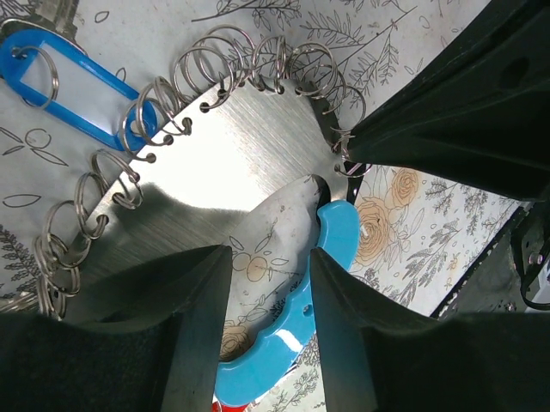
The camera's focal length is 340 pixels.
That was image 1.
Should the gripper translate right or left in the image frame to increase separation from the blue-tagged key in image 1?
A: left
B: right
B
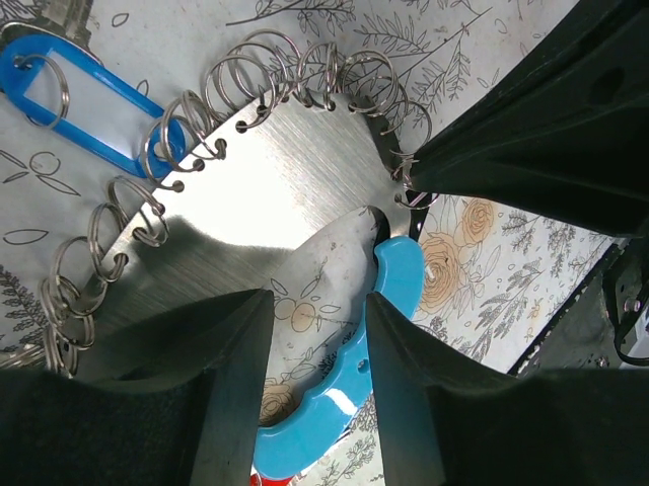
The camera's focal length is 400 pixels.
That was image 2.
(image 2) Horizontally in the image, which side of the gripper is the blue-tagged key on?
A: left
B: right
A
